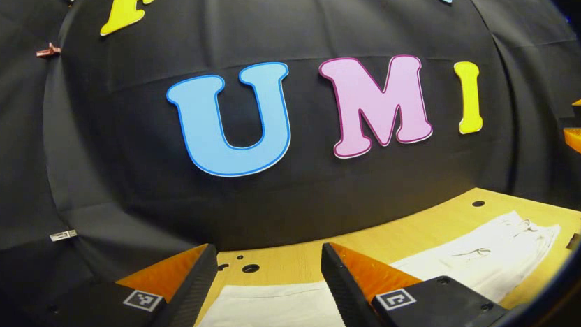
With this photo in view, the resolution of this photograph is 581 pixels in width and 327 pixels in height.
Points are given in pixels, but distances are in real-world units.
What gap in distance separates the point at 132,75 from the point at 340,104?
593 mm

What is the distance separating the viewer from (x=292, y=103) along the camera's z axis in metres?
0.549

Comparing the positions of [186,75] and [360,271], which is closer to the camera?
[360,271]

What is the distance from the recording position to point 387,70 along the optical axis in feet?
1.861

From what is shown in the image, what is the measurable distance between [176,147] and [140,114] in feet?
0.497

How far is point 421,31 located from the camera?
0.557m

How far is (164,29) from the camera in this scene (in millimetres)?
454

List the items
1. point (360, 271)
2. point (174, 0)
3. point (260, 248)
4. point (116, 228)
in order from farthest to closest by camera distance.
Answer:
point (260, 248)
point (116, 228)
point (174, 0)
point (360, 271)

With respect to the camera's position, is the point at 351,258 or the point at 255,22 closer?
the point at 351,258

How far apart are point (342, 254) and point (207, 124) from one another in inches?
19.45

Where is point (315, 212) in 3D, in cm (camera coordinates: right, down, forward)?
(7.9, 17.0, 66.1)

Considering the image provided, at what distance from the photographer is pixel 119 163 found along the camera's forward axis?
528mm

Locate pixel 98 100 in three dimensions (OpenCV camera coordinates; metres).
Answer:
(-0.574, -0.205, 0.462)

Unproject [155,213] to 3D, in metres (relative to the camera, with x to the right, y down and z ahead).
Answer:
(-0.419, 0.189, 0.597)

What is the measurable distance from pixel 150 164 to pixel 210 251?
21.23 inches

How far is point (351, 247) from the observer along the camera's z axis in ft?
2.134

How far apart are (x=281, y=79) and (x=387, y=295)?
1.808 feet

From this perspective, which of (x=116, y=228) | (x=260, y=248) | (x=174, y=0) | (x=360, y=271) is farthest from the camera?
(x=260, y=248)

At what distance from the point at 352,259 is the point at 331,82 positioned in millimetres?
534

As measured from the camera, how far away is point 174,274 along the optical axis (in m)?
0.094

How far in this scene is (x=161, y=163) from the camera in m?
0.548

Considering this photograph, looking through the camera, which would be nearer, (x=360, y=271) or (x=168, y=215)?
(x=360, y=271)

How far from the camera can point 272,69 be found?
51.7cm
